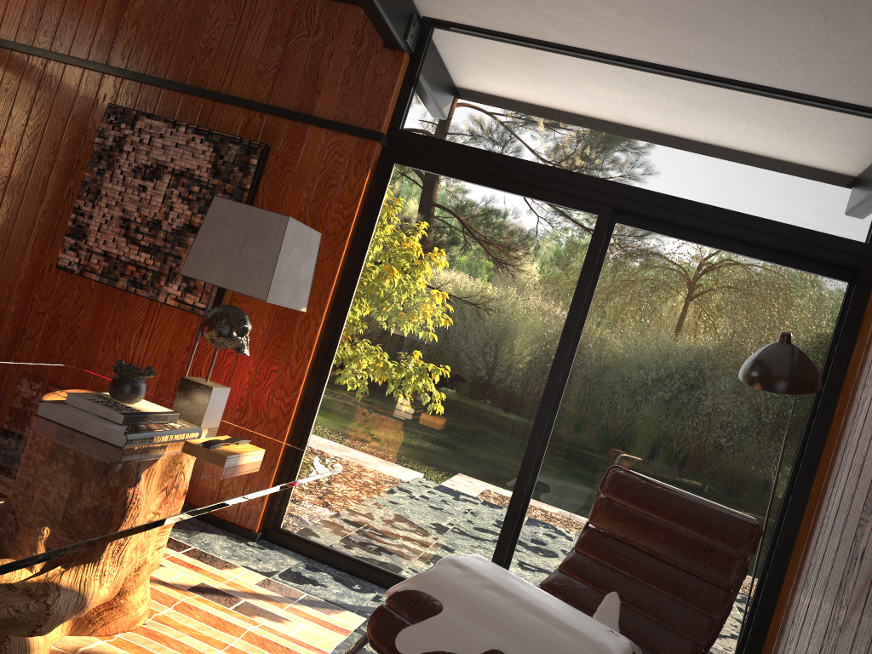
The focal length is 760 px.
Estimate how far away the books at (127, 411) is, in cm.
213.4
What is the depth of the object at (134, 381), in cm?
214.9
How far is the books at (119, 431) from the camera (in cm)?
212.6
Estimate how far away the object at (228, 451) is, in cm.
217.0
